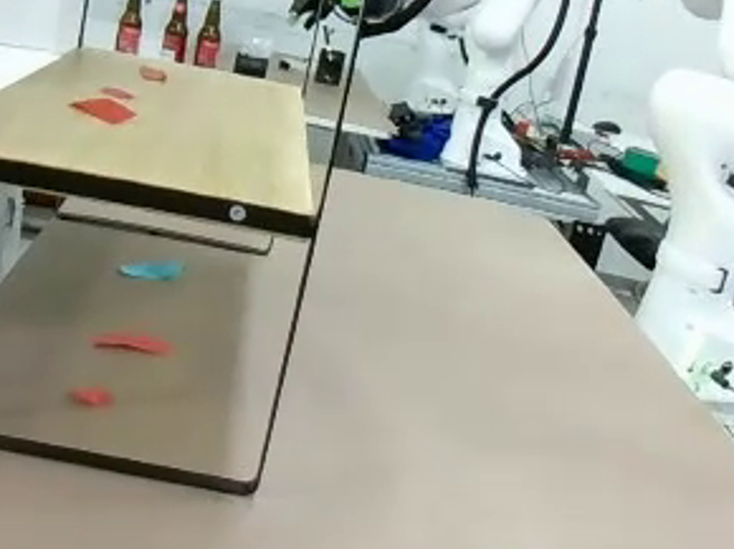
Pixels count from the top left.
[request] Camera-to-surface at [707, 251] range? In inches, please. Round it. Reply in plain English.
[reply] The surface at [707, 251] lies at roughly 44 inches from the camera.
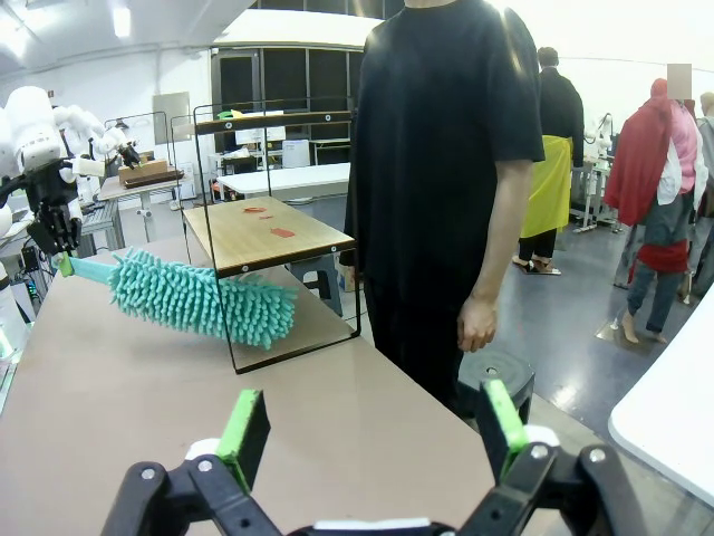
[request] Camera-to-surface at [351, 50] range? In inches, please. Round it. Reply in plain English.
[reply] The surface at [351, 50] lies at roughly 245 inches from the camera.
